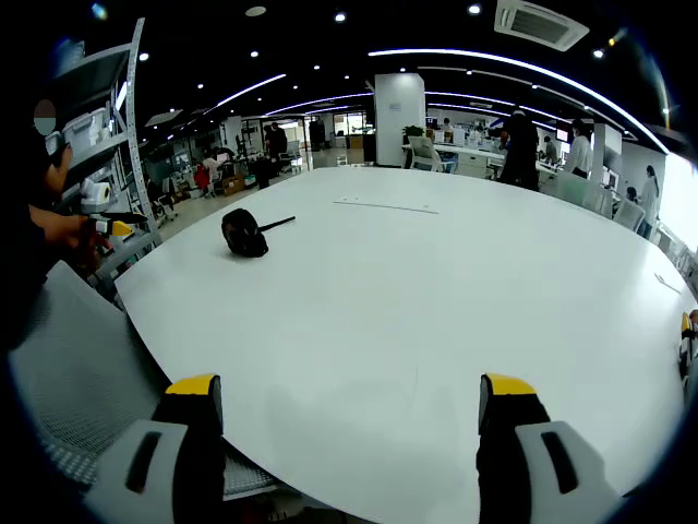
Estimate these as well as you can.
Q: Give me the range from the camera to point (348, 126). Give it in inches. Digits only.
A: 215.9
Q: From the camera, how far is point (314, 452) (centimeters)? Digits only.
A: 13.9
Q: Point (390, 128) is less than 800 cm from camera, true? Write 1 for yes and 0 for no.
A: 1
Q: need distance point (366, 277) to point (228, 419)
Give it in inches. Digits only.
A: 10.1
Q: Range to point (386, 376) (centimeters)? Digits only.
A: 20.1
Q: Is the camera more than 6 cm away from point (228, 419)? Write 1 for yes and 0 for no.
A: 1
